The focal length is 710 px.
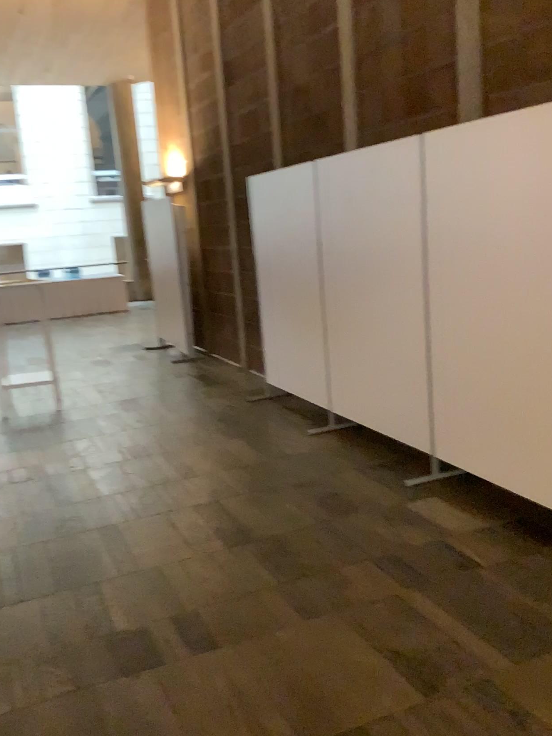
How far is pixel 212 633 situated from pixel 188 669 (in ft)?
0.75

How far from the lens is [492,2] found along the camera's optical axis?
345 cm

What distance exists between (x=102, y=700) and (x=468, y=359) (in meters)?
2.33

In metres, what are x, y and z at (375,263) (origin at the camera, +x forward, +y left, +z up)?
(4.34, -0.61, 0.64)

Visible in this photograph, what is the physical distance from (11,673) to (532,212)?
2777 mm

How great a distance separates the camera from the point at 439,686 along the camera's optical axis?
2.36 m

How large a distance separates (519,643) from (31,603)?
199 cm

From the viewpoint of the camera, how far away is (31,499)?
427cm

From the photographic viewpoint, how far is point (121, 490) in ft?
14.2

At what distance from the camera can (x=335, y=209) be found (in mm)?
4681

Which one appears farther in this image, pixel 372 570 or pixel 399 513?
pixel 399 513

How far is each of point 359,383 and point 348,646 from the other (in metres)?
2.39

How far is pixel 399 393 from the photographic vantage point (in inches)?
172

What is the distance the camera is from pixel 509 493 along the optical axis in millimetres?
3679

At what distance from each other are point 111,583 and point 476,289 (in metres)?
2.21

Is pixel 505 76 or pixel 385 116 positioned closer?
pixel 505 76

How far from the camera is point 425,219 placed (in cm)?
381

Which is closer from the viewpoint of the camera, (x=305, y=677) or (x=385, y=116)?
(x=305, y=677)

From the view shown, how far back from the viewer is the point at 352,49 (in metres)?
4.64

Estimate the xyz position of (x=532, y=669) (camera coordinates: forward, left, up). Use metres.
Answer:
(2.43, -0.86, -1.01)

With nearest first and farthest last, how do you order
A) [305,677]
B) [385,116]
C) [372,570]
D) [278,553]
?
[305,677] → [372,570] → [278,553] → [385,116]

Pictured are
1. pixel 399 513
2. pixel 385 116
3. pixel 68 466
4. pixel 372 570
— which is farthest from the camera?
pixel 68 466

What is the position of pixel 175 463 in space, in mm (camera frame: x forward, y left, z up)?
(4730, 669, -632)
